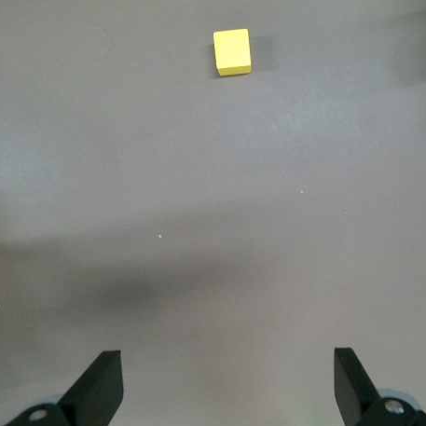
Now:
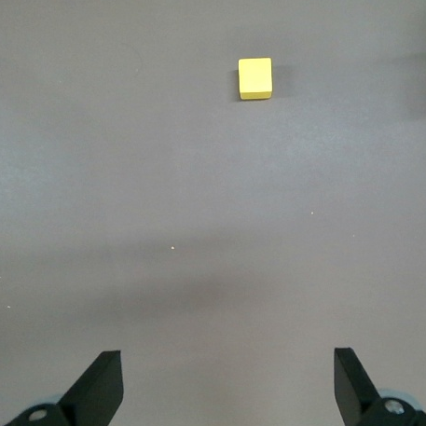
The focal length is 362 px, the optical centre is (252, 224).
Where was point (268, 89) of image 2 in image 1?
[247, 63]
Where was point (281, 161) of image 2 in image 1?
[267, 139]
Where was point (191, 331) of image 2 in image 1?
[185, 319]
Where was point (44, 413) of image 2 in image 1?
on the gripper
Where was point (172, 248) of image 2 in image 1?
[160, 236]
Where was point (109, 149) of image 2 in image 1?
[85, 138]
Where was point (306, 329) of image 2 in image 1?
[302, 310]
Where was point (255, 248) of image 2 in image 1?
[245, 231]
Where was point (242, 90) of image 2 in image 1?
[220, 66]
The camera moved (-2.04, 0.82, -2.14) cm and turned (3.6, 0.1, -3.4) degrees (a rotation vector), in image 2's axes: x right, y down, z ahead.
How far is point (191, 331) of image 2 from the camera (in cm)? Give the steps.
Match in image 1: (185, 319)
Lens distortion: small
Without the rotation = (185, 319) rotated by (-3.6, -0.1, 3.4) degrees = (177, 339)
Parallax in x = 177 − 191 = -14 px
Pixels from centre = 177 − 252 = -75 px
Depth = (focal length × move right − pixels from centre × move ahead) / parallax = (362 × (-2.04) − (-75) × (-2.14)) / (-14) = (-738.48 − 160.5) / (-14) = -898.98 / (-14) = 64.2 cm
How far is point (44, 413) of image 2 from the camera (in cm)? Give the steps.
Match in image 1: it moves with the camera, so can't triangulate
Depth by eye ≈ 10.4 cm
